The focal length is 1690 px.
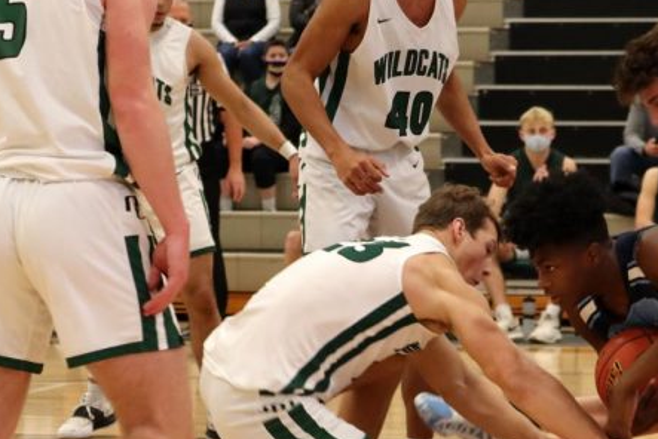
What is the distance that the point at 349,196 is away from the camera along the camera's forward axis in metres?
5.41

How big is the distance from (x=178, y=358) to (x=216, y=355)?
1.00 m

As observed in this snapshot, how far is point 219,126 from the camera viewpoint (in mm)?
11429

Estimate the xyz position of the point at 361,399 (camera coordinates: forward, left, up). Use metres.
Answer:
(5.04, -0.10, -0.54)

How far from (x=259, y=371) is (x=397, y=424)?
302cm

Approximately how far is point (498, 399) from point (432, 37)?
1.37 m

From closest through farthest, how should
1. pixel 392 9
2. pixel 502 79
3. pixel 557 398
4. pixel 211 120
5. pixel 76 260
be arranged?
pixel 76 260 < pixel 557 398 < pixel 392 9 < pixel 211 120 < pixel 502 79

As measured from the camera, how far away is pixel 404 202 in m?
5.43

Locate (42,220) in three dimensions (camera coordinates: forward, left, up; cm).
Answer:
(337, 56, 0)

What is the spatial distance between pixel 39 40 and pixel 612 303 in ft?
5.87

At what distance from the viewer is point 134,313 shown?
3386 mm

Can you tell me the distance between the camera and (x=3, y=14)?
3.45 meters

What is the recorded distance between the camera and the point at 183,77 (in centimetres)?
670

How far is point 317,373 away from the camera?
14.2 ft

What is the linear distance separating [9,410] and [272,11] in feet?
33.7

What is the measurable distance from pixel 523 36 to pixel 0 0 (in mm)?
11040

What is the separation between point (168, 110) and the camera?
6749 mm

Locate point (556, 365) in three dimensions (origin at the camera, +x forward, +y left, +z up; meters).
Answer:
(9.41, -1.27, -0.82)

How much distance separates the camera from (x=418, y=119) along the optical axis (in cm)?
550

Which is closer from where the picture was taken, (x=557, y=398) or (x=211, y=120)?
(x=557, y=398)

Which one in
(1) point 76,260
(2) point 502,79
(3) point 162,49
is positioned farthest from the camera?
(2) point 502,79

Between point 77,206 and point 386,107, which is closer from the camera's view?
point 77,206

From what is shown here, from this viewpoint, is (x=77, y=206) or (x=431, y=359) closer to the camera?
(x=77, y=206)
